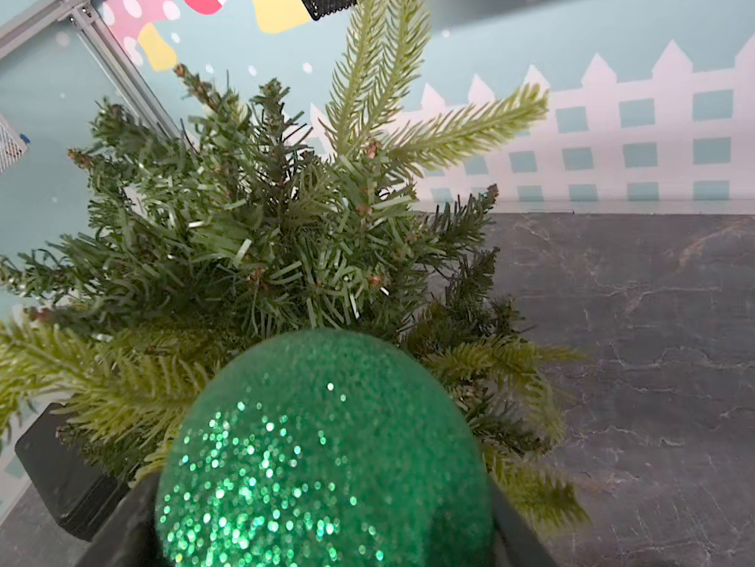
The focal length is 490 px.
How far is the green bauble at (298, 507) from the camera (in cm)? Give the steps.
True size ≈ 5.5 cm
Edge pixels: (157, 507), (490, 507)
Size in the image = 490 - 157 = 333 px
Distance from the camera = focal length × true size / size in the image = 490 × 5.5 / 333 = 8.1 cm
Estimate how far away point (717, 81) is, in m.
0.45
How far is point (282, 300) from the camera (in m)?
0.18
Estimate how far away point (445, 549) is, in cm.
7.5
